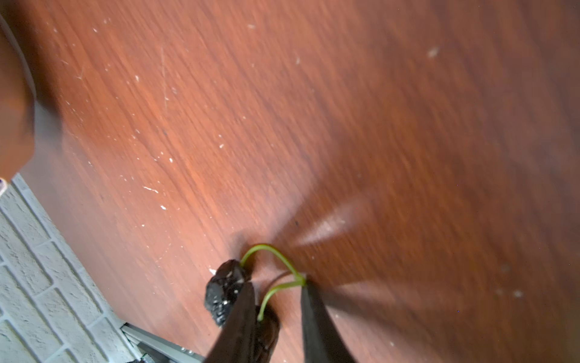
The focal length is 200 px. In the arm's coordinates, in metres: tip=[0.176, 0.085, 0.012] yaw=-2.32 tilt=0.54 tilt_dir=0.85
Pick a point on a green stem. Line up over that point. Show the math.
Green stem: at (297, 282)
Where the gripper would land: (286, 277)
Gap right in the image ~ 0.007 m
Gap up in the image ~ 0.001 m
Image right, in the arm's axes = (cos(yaw), sin(yaw)) = (cos(-2.32), sin(-2.32)) = (-0.681, -0.732)
Image up, in the arm's axes = (-sin(yaw), cos(yaw)) = (0.732, -0.681)
Move = gap right * image right + gap up * image up = 0.007 * (-0.681, -0.732) + 0.001 * (0.732, -0.681) = (-0.004, -0.006) m
Goal = tip + move = (0.176, 0.085) + (-0.004, -0.006) = (0.172, 0.079) m
Length of the move = sqrt((-0.004)**2 + (-0.006)**2) = 0.007 m
Lined up before moving (within 0.02 m)? 0.007 < 0.02, so yes
